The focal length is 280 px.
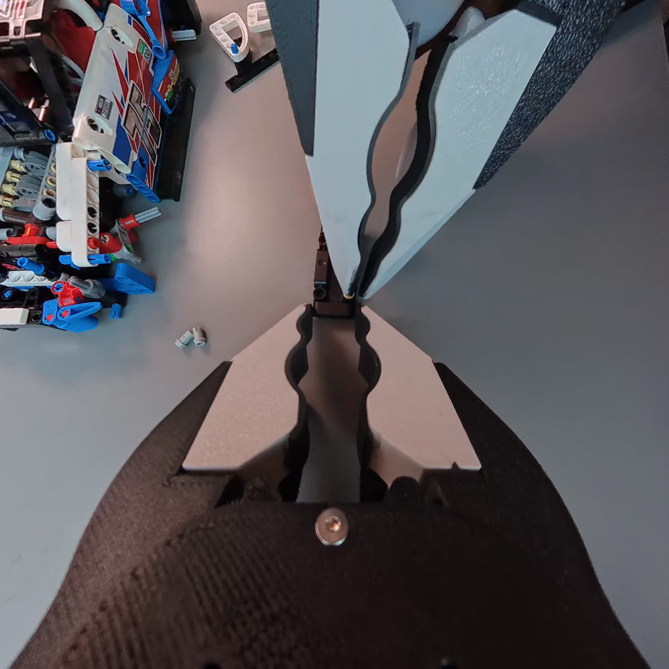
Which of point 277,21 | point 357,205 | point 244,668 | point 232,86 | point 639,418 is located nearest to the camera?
point 244,668

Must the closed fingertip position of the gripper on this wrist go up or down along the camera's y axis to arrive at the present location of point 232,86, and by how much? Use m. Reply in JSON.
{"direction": "up", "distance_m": 0.162}

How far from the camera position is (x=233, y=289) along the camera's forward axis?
166 mm

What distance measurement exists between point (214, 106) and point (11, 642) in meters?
0.320

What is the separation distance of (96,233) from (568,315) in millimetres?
249

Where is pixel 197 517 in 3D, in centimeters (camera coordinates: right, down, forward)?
(-2.5, 3.4, 5.2)

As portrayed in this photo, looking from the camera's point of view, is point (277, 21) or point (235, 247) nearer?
point (277, 21)

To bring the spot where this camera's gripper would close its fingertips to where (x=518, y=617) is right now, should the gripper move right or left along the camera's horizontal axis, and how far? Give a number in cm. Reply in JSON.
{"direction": "right", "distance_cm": 2.7}

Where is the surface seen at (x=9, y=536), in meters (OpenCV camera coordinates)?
(-0.164, 0.101, 0.141)

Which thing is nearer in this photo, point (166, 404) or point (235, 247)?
point (166, 404)

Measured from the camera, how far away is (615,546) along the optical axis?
12.1cm

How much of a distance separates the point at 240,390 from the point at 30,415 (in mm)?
161

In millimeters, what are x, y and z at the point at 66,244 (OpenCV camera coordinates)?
(-135, -46, 141)

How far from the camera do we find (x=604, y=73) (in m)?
0.180

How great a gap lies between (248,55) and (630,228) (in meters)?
0.275

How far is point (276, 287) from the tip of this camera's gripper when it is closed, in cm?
3.8

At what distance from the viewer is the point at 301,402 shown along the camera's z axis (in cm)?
8.0

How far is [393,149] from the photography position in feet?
0.591

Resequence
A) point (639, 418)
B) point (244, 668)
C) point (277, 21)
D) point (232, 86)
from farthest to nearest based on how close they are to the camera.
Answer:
point (232, 86) > point (639, 418) > point (277, 21) > point (244, 668)

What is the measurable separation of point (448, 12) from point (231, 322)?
0.494 ft

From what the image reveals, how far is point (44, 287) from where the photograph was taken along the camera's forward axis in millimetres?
160

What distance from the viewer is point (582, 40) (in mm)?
75

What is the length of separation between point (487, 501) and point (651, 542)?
133 mm

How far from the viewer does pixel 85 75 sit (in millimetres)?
149

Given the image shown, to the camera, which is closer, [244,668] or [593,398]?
[244,668]

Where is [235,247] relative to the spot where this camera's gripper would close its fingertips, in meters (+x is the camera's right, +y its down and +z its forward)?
(-0.061, -0.039, 0.020)

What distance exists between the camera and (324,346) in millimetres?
153
